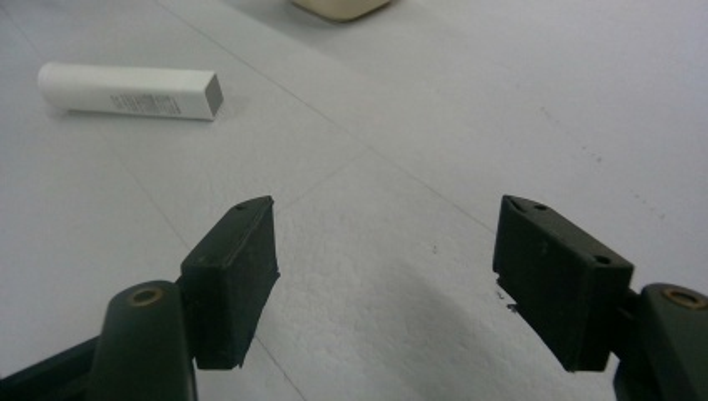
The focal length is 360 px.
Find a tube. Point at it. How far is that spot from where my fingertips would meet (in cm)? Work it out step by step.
Where the fingertips would meet: at (382, 221), depth ≈ 11.2 cm
Tube: at (129, 92), depth ≈ 18.2 cm
Forward = object depth - fingertip depth = 18.2 - 11.2 = 7.0 cm
Right of the fingertips ≈ -12.2 cm
Down from the fingertips ≈ -6.1 cm
Total distance = sqrt(forward^2 + right^2 + down^2) = sqrt(7.0^2 + (-12.2)^2 + (-6.1)^2) = 15.3 cm
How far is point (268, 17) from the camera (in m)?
0.267
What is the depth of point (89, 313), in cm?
12.9
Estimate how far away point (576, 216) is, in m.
0.151
